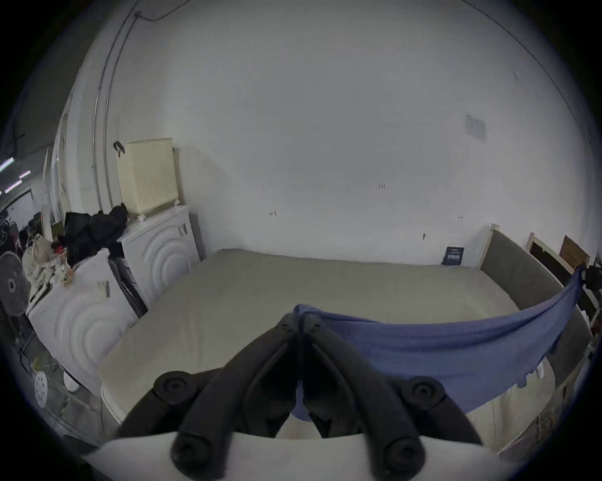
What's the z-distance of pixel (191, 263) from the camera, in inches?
43.5 inches
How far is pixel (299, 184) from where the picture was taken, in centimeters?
99.0 centimeters
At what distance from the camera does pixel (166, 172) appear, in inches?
36.5 inches
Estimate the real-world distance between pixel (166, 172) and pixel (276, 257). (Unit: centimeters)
96.7 centimeters
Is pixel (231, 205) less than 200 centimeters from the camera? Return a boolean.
True
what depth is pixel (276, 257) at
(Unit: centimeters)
112.1 centimeters
